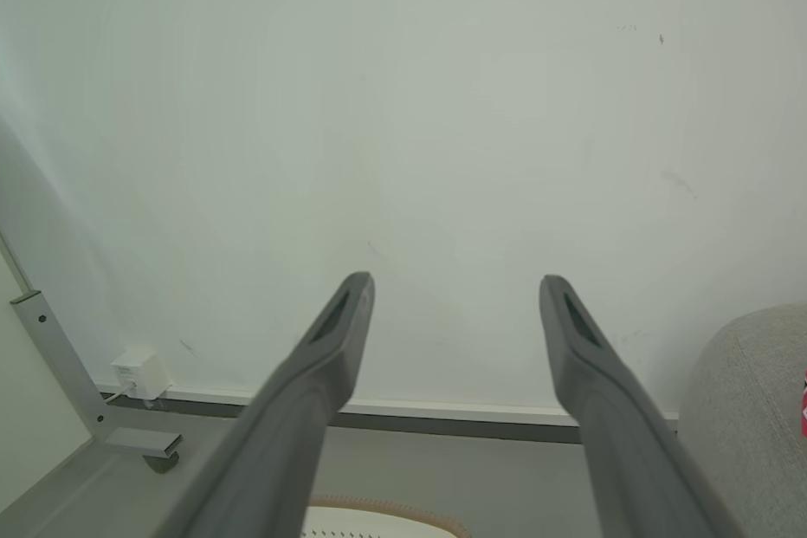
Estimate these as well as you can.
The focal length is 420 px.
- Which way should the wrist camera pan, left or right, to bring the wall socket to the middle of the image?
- Left.
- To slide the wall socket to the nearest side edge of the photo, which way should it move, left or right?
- Left.
